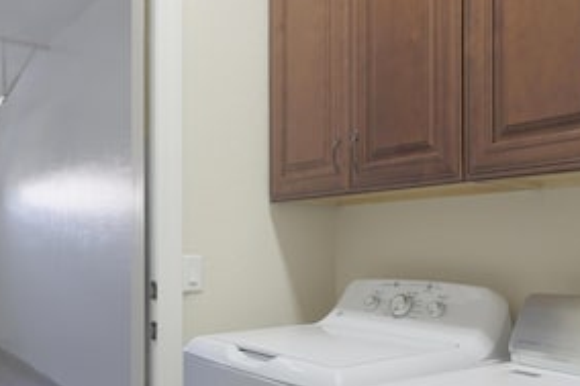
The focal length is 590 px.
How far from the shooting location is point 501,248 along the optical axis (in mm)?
1690

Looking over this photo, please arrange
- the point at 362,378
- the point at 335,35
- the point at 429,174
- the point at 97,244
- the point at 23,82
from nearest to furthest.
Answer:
the point at 362,378
the point at 429,174
the point at 335,35
the point at 97,244
the point at 23,82

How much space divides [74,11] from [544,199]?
3.87 m

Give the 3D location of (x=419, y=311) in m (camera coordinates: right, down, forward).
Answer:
(0.38, 0.35, 1.67)

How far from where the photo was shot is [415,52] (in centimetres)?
157

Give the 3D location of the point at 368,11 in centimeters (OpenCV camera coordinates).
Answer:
(23, -50, 173)

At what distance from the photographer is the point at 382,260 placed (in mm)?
2054

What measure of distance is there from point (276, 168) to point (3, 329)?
544cm

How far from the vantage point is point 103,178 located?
12.7ft

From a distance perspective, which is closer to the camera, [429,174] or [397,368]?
[397,368]

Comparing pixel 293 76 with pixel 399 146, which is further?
pixel 293 76

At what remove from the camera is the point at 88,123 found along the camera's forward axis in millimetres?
4195

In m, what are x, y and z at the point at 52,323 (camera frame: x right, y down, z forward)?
(-1.95, 1.10, 4.79)

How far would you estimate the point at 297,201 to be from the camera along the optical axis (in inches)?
78.1

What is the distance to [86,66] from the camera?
4.30 m

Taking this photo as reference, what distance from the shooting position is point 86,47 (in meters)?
4.34

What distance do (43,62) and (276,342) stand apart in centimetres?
450

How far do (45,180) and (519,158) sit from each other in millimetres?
4549

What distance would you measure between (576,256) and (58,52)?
4.49 meters

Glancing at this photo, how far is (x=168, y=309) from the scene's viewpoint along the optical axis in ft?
5.90

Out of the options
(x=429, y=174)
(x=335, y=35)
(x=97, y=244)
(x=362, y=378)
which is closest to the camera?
(x=362, y=378)

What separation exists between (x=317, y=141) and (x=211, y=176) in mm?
371

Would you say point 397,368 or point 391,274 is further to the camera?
point 391,274
